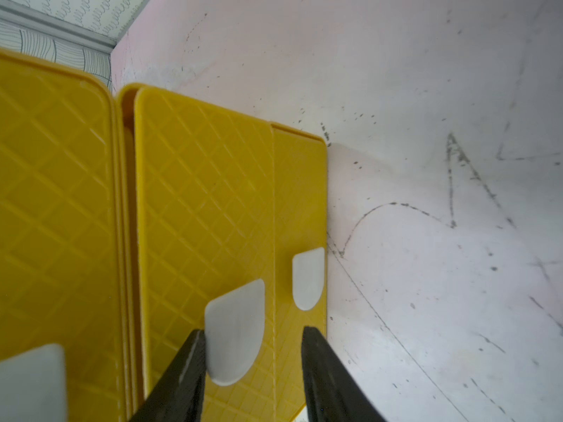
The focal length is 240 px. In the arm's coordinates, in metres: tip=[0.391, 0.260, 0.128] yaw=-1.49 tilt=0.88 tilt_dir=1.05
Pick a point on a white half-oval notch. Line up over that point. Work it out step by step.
White half-oval notch: pixel (235, 328)
Spot straight below the gripper: (362, 279)
Error right in the image ≈ -0.014 m
Error up in the image ≈ -0.001 m
Image right, in the arm's axes = (cos(yaw), sin(yaw)) = (cos(-1.49), sin(-1.49)) = (0.081, -0.997)
Image up, in the arm's axes = (-sin(yaw), cos(yaw)) = (0.997, 0.081)
Move = error right · image right + error up · image up = -0.014 · (0.081, -0.997) + (-0.001) · (0.997, 0.081) = (-0.002, 0.014) m
Goal = tip + move = (0.391, 0.260) + (-0.002, 0.014) = (0.389, 0.274) m
Distance to move = √((-0.002)² + 0.014²) = 0.014 m
Already lined up (within 0.02 m)? 0.014 < 0.02, so yes
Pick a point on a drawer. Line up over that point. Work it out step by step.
Drawer: pixel (202, 200)
Spot straight below the gripper: (362, 279)
Error right in the image ≈ -0.019 m
Error up in the image ≈ 0.053 m
Image right, in the arm's axes = (cos(yaw), sin(yaw)) = (cos(-1.49), sin(-1.49)) = (0.081, -0.997)
Image up, in the arm's axes = (-sin(yaw), cos(yaw)) = (0.997, 0.081)
Move = error right · image right + error up · image up = -0.019 · (0.081, -0.997) + 0.053 · (0.997, 0.081) = (0.051, 0.023) m
Goal = tip + move = (0.391, 0.260) + (0.051, 0.023) = (0.442, 0.283) m
Distance to move = √(0.051² + 0.023²) = 0.056 m
Already lined up (within 0.02 m)? 0.056 ≥ 0.02, so no
